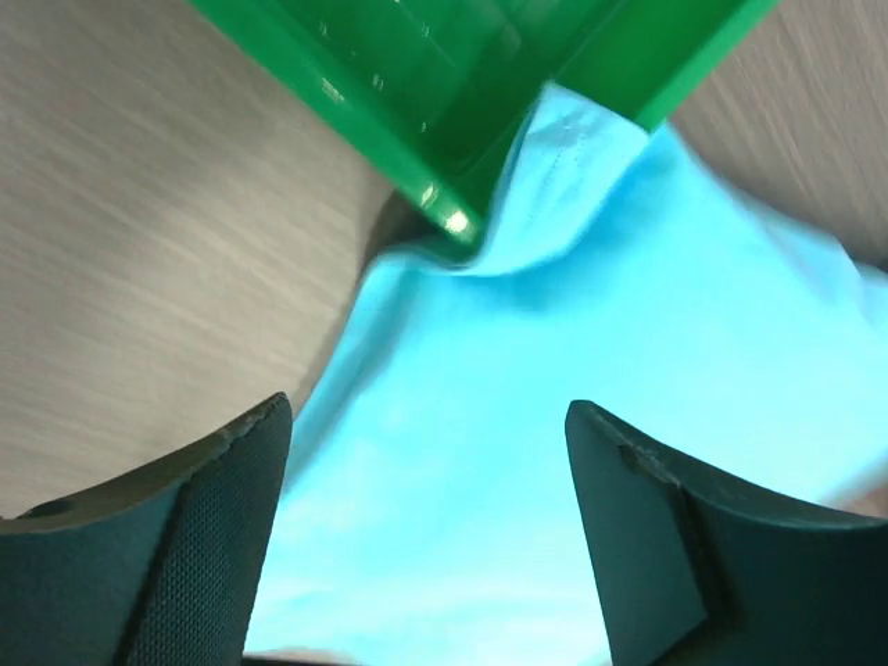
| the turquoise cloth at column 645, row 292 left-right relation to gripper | right |
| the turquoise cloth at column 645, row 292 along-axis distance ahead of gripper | 10.8 cm |
